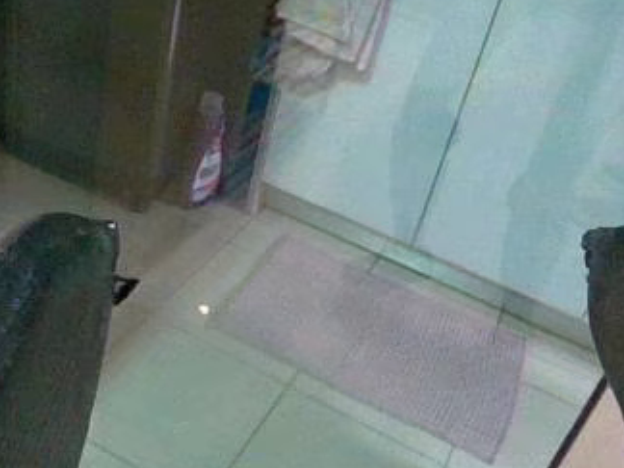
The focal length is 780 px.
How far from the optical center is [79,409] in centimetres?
9.0

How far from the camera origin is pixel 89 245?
8.7 cm

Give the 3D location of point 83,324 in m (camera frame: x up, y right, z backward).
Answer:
(-0.010, -0.025, -0.086)

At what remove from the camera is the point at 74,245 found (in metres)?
0.08

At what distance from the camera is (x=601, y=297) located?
9.8cm

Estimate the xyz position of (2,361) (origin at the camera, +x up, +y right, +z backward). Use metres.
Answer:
(-0.011, -0.026, -0.068)

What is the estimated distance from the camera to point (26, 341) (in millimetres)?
71

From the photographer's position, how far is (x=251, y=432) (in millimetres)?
1036

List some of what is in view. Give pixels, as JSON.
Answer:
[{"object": "mat", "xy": [372, 339]}, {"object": "pink bottle", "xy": [205, 155]}]

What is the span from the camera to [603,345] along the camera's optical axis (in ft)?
0.33

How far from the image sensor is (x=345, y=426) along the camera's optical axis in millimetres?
1050
